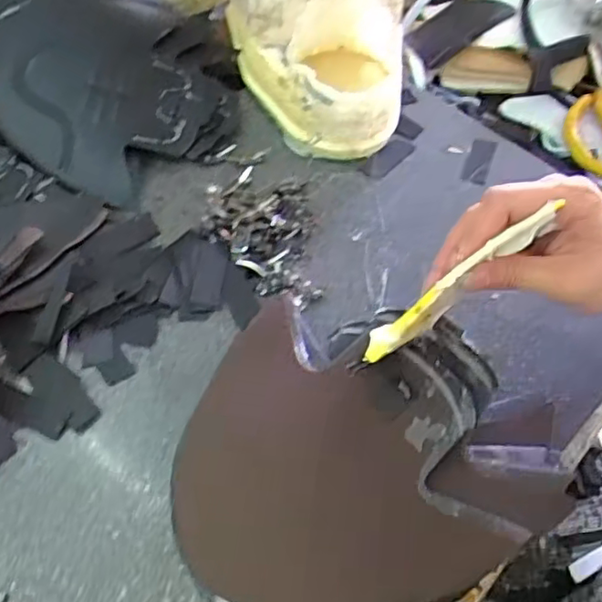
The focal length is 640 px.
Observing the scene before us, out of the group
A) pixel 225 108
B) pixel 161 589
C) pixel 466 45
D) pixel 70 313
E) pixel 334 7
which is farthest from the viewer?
pixel 466 45

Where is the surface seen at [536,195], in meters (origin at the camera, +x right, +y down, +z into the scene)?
(0.118, -0.053, 0.320)

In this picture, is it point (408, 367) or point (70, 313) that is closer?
point (408, 367)

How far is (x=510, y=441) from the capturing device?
388 mm

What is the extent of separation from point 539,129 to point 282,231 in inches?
10.44

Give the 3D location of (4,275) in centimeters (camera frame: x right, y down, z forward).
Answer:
(-19.5, -1.6, 41.8)

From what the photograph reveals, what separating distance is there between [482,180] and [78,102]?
1.099 feet

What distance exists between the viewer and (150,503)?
371 millimetres

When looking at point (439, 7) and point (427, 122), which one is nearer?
point (427, 122)

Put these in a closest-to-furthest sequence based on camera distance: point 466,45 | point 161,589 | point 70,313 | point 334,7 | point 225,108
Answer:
point 161,589 → point 70,313 → point 334,7 → point 225,108 → point 466,45

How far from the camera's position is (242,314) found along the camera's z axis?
17.57 inches

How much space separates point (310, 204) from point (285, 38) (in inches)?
5.96

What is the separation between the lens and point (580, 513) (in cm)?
44.8

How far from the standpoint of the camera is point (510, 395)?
0.413m

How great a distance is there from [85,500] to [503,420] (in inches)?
10.10

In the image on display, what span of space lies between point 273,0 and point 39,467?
0.391 m

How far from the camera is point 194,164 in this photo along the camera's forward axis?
1.716ft

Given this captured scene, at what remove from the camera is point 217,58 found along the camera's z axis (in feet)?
1.864

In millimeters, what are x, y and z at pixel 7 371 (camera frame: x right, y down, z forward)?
(-190, 46, 413)

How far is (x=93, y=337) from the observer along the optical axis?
430mm

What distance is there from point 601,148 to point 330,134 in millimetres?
243

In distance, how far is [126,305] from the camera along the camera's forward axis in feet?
1.437

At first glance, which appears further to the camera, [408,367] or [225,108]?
[225,108]
